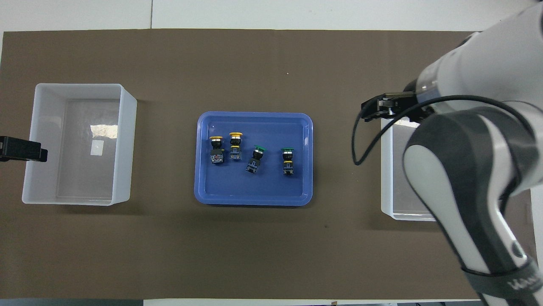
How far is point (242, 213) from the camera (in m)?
0.84
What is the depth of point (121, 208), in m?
0.84
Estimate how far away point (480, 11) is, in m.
0.91
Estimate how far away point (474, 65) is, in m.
0.30
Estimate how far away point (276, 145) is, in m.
0.85
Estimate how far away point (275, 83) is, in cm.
88.1
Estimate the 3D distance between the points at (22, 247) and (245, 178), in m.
0.66
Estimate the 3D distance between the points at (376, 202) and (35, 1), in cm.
122.5
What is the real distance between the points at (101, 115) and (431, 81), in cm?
87.4
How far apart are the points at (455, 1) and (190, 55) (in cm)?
84.8
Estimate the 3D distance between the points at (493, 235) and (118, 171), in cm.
77.7
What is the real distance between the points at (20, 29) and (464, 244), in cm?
126.4
